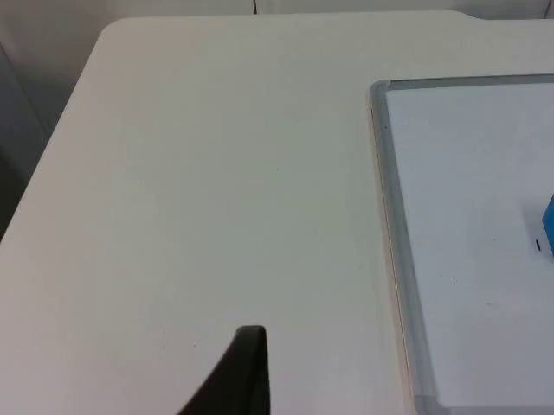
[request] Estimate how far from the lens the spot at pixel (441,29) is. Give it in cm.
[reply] 68 centimeters
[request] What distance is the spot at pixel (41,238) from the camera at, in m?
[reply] 0.49 meters
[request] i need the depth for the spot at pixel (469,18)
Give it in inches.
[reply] 27 inches
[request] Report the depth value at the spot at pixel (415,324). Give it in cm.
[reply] 41 centimeters
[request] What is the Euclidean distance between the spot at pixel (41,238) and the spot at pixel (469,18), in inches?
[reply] 23 inches
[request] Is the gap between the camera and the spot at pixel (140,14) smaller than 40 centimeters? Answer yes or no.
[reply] No
